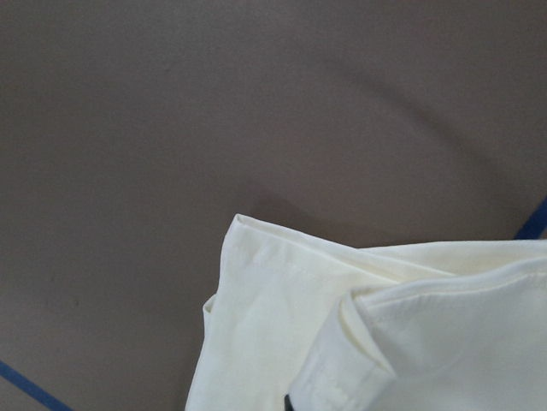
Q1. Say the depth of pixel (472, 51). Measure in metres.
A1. around 0.188m

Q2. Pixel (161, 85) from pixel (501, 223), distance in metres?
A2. around 0.191m

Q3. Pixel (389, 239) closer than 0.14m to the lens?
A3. no

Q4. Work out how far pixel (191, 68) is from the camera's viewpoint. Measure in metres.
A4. around 0.210m

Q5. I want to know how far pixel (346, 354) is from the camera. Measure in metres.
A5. around 0.148m

